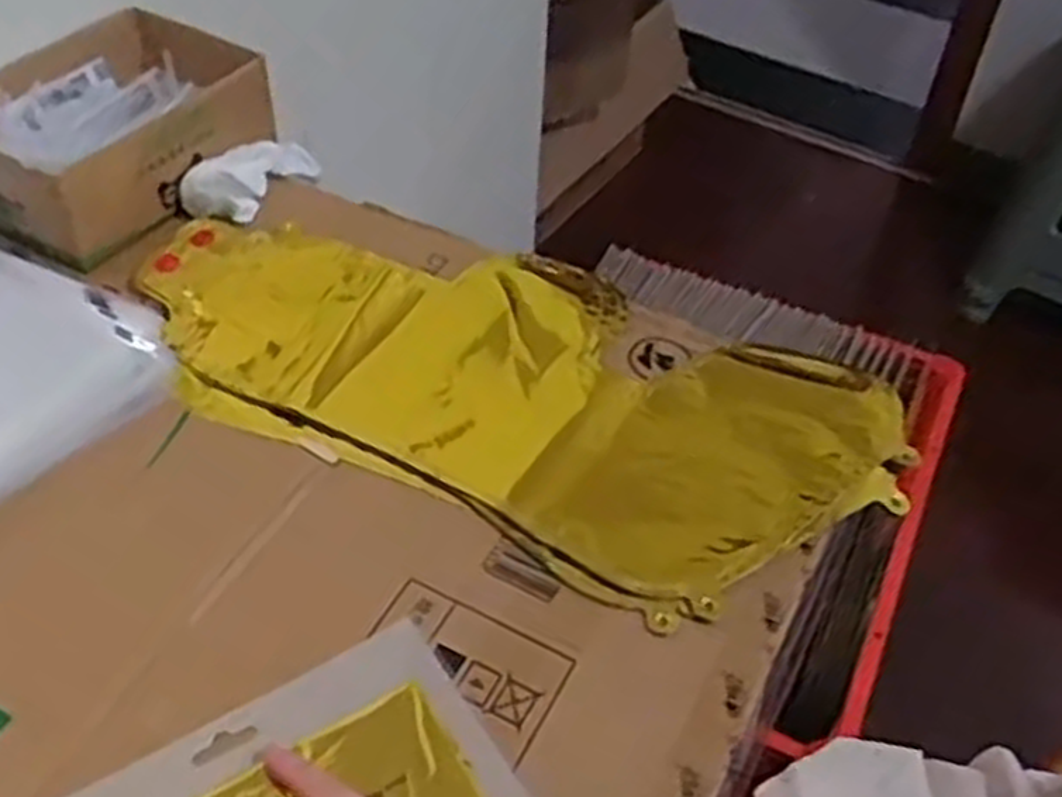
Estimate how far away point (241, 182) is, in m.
0.716
